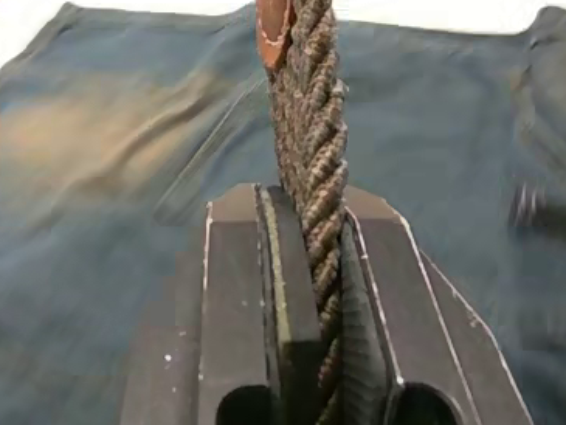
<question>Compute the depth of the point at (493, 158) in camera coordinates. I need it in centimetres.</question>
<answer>28.2</answer>
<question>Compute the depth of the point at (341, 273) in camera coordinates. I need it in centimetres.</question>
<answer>7.1</answer>
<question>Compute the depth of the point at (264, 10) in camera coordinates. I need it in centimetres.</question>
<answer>8.9</answer>
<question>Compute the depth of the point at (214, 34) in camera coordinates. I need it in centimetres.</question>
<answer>41.7</answer>
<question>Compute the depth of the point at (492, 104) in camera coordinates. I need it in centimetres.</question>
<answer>30.7</answer>
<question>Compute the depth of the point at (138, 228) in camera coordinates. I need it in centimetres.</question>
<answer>29.6</answer>
